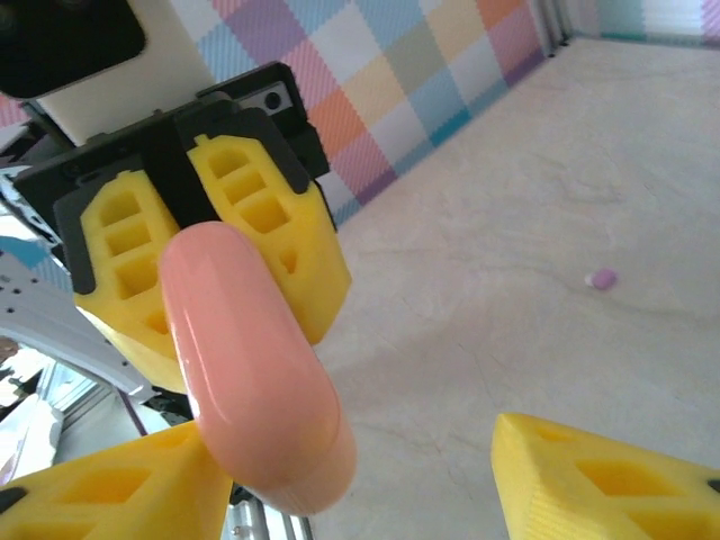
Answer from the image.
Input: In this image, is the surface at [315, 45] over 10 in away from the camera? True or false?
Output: true
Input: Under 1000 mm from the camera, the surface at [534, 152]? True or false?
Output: true
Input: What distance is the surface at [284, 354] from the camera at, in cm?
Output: 7.2 cm or so.
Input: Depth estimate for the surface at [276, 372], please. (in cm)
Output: Close to 6.9 cm.
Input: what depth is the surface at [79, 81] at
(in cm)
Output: Maybe 13.5 cm.
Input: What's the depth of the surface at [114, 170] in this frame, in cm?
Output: Its depth is about 12.7 cm.
